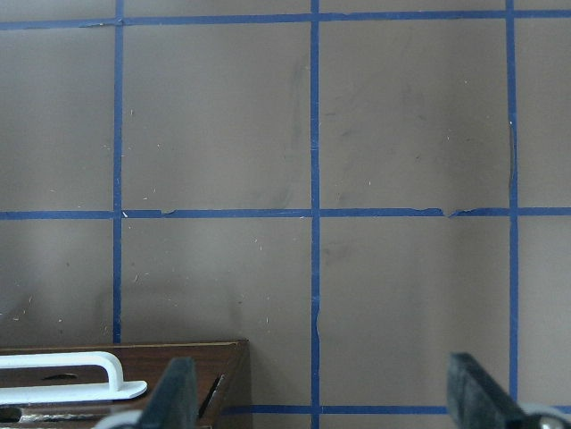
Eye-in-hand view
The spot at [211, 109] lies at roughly 50.7 centimeters from the camera.
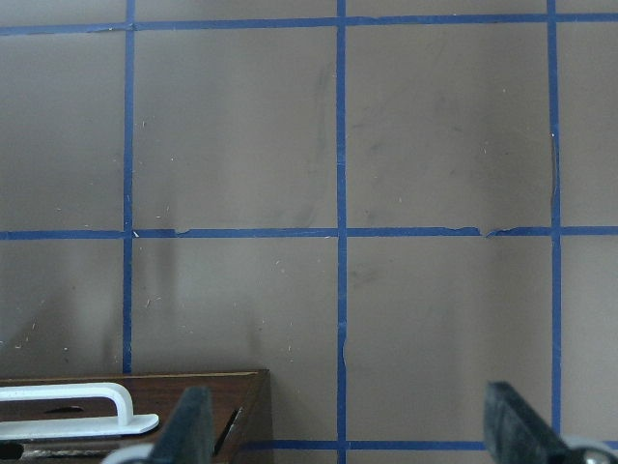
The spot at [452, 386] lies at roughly 49.9 centimeters from the camera.
